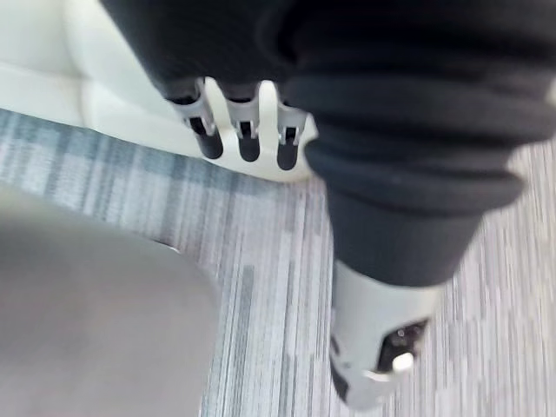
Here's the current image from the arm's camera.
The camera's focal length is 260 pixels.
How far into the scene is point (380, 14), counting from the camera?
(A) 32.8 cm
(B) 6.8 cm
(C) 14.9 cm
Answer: B
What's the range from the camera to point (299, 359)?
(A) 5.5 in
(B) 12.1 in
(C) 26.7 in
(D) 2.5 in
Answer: C
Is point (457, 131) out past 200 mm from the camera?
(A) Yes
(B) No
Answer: B
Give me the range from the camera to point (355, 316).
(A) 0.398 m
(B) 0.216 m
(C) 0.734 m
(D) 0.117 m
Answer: D
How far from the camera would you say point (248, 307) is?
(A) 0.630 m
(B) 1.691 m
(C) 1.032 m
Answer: A
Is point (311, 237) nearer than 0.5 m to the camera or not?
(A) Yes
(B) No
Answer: B
